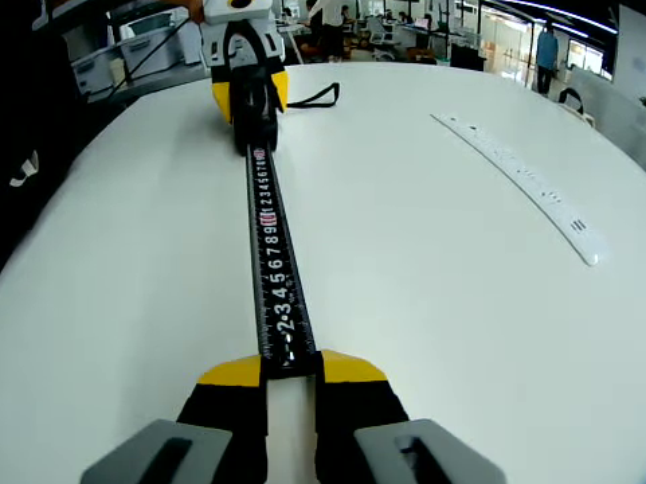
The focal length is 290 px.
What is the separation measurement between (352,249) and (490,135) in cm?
29.7

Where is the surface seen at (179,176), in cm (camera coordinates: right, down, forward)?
(-14.1, -6.3, 25.0)

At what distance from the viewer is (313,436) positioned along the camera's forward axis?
103 millimetres

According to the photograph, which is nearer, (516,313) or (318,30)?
(516,313)

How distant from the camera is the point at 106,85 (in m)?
1.000

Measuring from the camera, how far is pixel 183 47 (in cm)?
100.2

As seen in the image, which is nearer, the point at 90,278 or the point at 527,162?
the point at 90,278

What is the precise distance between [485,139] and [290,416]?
14.56 inches

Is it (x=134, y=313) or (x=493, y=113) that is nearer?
(x=134, y=313)

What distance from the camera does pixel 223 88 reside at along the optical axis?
265mm

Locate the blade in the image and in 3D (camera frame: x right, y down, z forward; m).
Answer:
(271, 253), at (-0.030, 0.007, 0.164)

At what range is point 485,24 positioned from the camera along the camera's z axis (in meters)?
3.649

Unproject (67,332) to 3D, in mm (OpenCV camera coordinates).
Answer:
(-165, 66, 123)

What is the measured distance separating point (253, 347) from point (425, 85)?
0.577 meters

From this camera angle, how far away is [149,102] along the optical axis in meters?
0.500

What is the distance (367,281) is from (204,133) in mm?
291

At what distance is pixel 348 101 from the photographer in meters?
0.397

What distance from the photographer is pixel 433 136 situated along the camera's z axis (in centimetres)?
30.8
